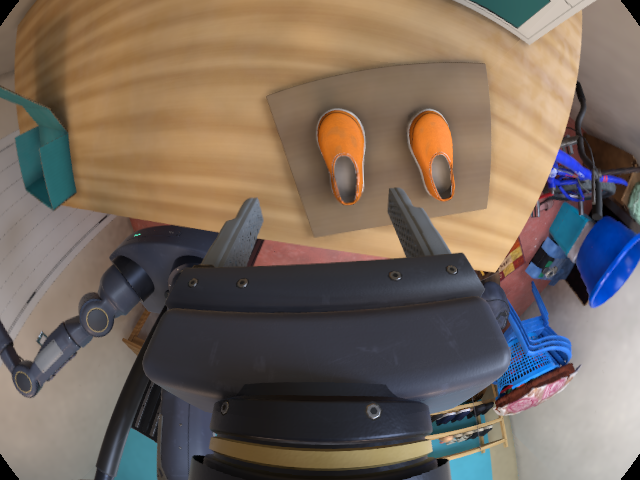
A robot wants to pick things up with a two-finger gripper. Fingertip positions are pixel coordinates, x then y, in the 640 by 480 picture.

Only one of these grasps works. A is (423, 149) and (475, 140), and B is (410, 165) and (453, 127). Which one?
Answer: B

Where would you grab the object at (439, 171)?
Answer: [[403, 160], [455, 151]]

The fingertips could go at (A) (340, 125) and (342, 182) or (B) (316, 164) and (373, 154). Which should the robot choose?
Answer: B

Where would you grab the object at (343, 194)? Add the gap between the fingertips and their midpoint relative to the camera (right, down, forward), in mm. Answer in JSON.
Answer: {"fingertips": [[311, 154], [371, 156]], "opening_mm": 69, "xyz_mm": [24, -96, 249]}

